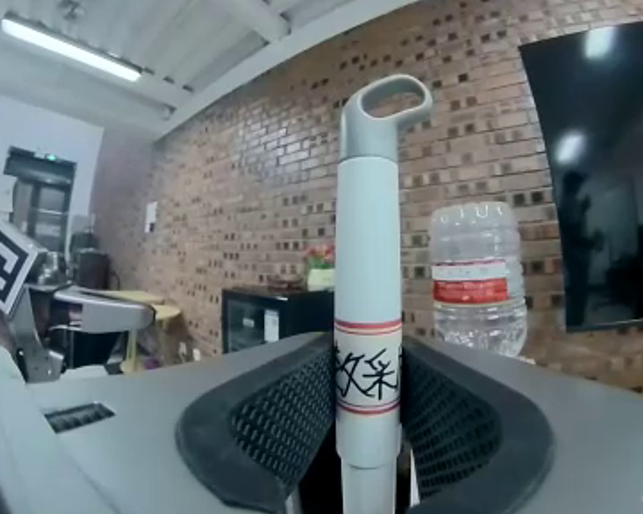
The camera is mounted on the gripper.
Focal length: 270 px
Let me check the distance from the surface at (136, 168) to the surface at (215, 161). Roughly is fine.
240 centimetres

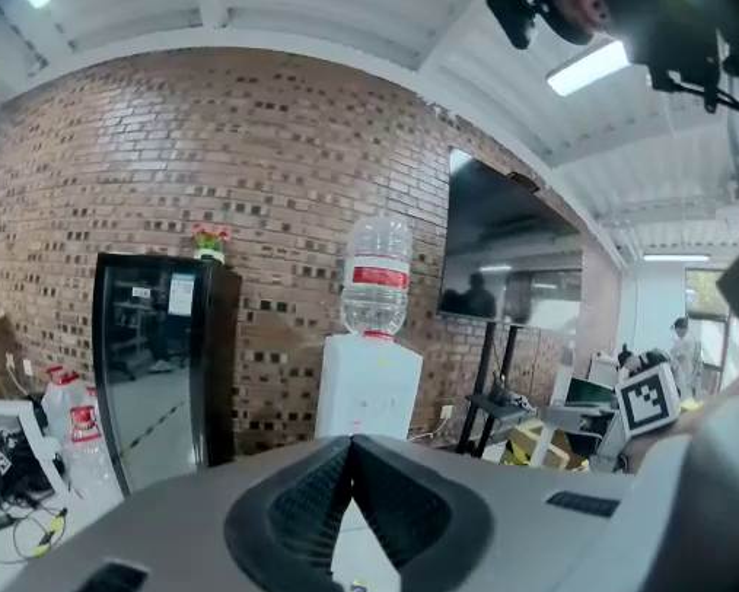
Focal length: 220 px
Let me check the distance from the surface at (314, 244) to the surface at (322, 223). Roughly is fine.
11 centimetres

